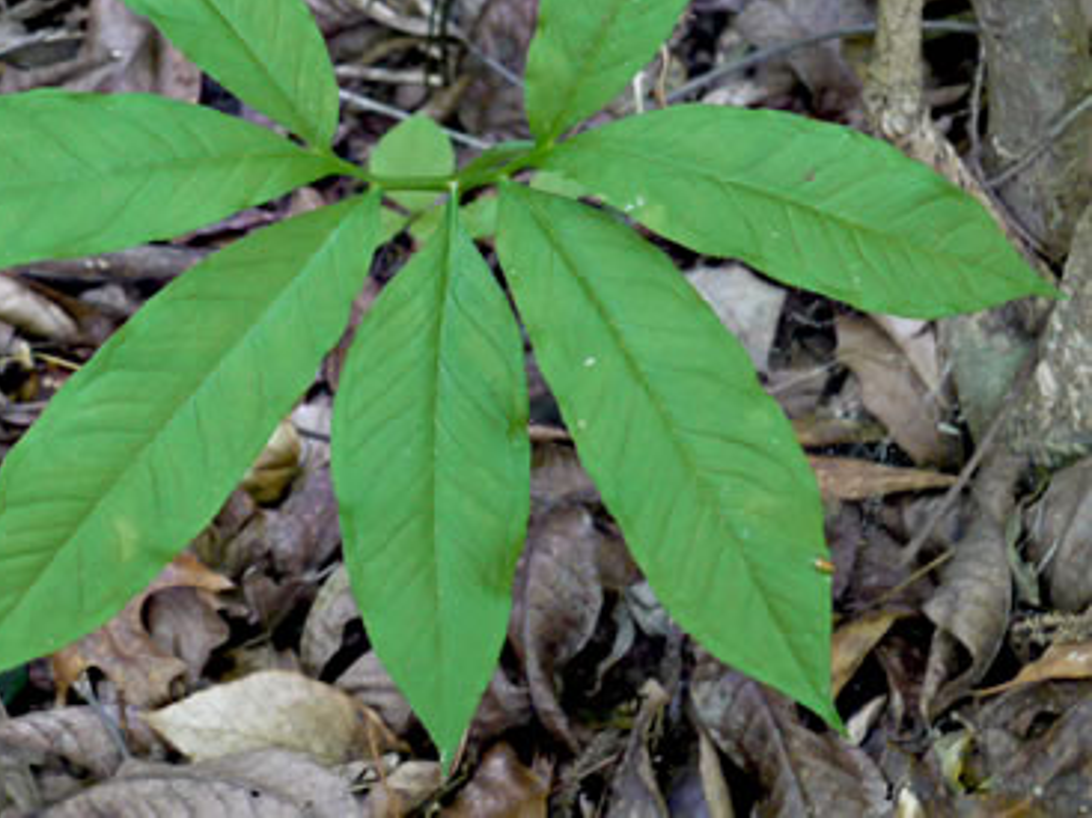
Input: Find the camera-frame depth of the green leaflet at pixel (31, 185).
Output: Roughly 454 millimeters
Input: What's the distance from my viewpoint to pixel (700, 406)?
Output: Roughly 451 millimeters
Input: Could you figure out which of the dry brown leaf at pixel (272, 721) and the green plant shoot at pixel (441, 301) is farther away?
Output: The dry brown leaf
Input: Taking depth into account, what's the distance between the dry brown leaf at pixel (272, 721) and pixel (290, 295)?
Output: Roughly 151 millimeters
